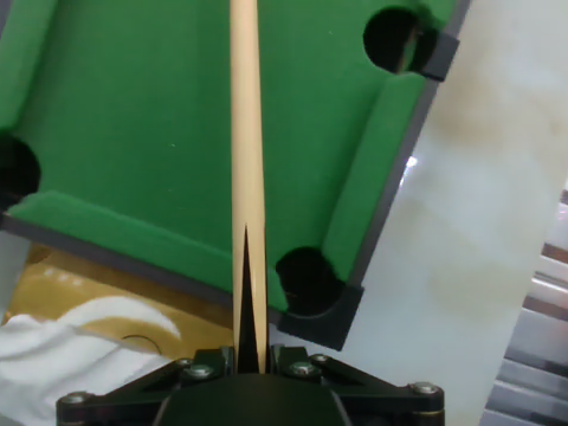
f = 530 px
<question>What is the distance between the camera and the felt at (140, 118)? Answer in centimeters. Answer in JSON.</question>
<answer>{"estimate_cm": 29.0}</answer>
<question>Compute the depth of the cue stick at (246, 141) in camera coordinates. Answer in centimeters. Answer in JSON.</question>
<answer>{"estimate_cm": 18.8}</answer>
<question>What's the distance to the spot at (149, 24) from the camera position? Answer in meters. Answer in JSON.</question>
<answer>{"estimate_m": 0.285}</answer>
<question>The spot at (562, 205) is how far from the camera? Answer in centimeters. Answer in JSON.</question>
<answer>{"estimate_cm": 39.2}</answer>
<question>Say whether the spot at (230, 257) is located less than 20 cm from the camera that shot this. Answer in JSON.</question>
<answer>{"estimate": false}</answer>
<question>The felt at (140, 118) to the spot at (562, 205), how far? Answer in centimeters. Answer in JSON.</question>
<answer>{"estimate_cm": 29.9}</answer>
